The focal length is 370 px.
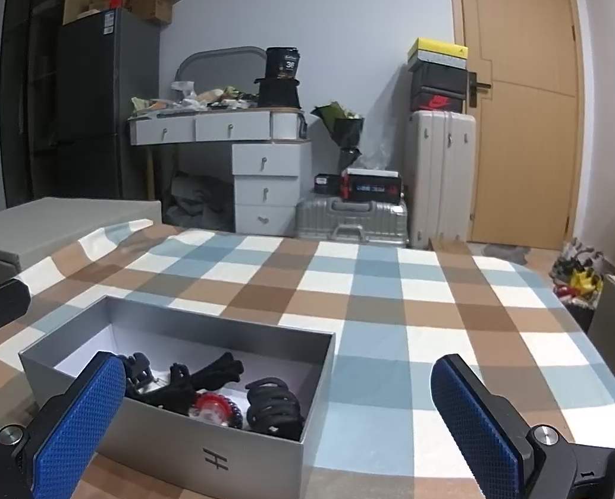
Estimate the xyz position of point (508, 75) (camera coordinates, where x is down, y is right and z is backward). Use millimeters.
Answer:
(-1037, 1226, -1786)

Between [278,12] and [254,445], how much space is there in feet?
7.613

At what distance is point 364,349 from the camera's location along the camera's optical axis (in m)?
0.319

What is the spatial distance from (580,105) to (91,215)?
257.3 centimetres

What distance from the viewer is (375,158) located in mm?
1740

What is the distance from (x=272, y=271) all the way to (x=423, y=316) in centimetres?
21.0

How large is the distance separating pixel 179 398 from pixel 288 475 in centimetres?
10.0

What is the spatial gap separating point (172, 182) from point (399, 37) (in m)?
1.582

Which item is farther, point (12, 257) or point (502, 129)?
point (502, 129)

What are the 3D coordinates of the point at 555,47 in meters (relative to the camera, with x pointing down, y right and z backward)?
(-1.254, 1.590, -1.648)

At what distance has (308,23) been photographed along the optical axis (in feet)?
6.175

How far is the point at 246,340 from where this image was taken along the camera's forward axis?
0.781ft

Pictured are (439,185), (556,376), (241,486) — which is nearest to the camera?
(241,486)

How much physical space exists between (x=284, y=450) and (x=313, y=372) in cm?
9.5

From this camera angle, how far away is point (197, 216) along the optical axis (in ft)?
6.490

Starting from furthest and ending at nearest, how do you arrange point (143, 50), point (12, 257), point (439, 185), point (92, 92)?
point (143, 50), point (92, 92), point (439, 185), point (12, 257)

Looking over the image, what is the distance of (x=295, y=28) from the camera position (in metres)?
1.905

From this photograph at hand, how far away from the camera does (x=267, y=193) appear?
5.844ft

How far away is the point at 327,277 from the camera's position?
18.64 inches

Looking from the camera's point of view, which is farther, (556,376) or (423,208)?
(423,208)

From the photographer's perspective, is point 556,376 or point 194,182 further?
point 194,182

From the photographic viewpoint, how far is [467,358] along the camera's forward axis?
0.299 meters

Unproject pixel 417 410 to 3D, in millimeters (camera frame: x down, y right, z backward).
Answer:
(116, 81, -240)
